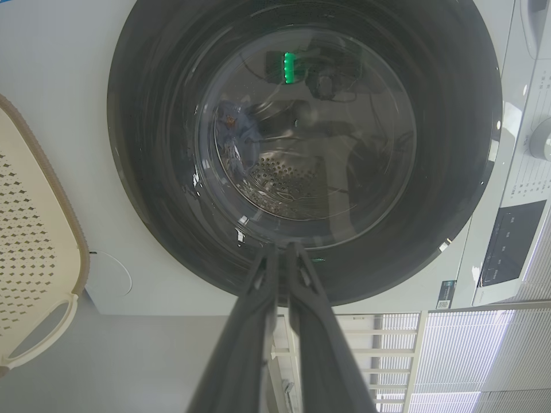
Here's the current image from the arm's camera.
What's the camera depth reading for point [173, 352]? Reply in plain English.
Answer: The depth at point [173, 352] is 34.1 inches.
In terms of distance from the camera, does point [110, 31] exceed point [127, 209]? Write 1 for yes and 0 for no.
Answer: 0
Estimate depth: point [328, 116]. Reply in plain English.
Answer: The camera is separated from point [328, 116] by 14.9 inches.
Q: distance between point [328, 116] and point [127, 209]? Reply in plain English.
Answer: The 3D distance between point [328, 116] and point [127, 209] comes to 13.1 inches.
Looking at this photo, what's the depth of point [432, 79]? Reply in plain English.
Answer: From the lens, point [432, 79] is about 12.0 inches away.
